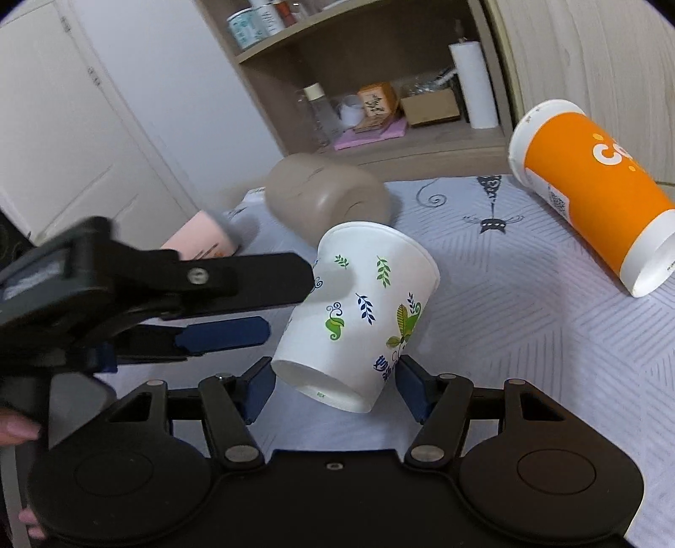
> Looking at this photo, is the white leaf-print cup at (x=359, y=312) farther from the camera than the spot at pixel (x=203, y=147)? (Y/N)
N
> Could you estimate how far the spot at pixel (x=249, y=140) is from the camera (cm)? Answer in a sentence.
Along the camera's viewing axis, the spot at pixel (x=249, y=140) is 106.0 cm out.
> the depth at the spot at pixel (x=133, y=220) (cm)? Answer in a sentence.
In camera coordinates, the spot at pixel (x=133, y=220) has a depth of 110.9 cm.
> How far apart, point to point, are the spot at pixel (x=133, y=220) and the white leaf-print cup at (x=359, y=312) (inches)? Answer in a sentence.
A straight line from the spot at pixel (x=133, y=220) to the white leaf-print cup at (x=359, y=312) would be 53.1 in long.
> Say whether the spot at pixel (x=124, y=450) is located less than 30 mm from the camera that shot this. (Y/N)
N
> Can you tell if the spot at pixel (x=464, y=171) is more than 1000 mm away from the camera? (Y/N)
N
